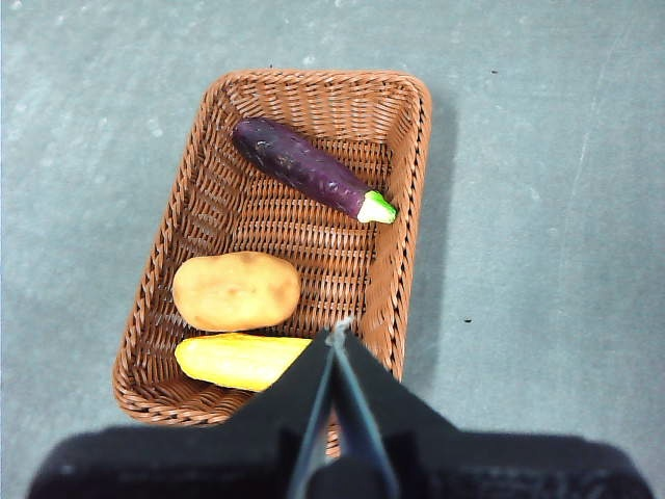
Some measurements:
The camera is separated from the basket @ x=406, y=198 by 334 millimeters.
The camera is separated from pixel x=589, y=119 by 412 millimeters.
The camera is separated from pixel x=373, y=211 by 347 millimeters.
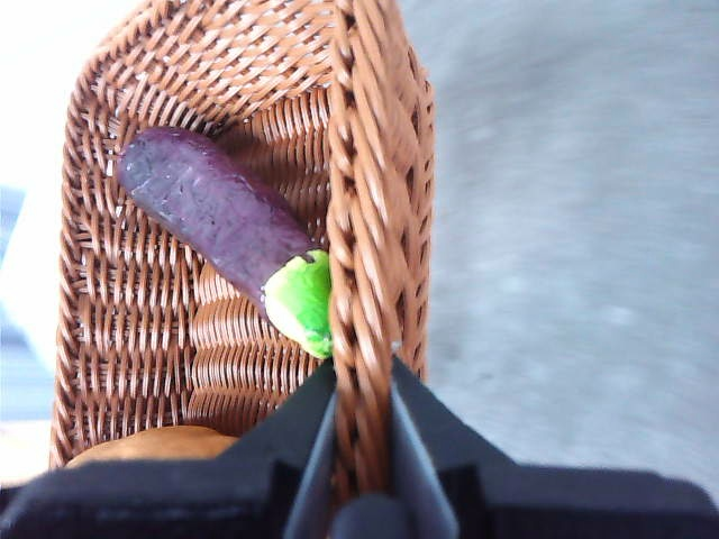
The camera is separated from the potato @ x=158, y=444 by 217 millimeters.
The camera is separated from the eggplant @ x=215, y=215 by 199 millimeters.
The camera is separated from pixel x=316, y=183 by 225 millimeters.
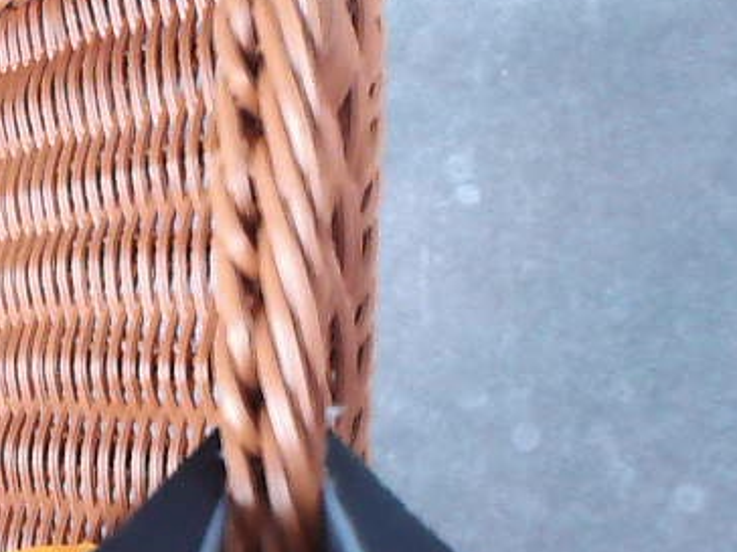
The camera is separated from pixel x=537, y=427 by 368 millimeters.
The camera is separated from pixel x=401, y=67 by 430 millimeters.
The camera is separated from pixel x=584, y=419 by 366 millimeters.
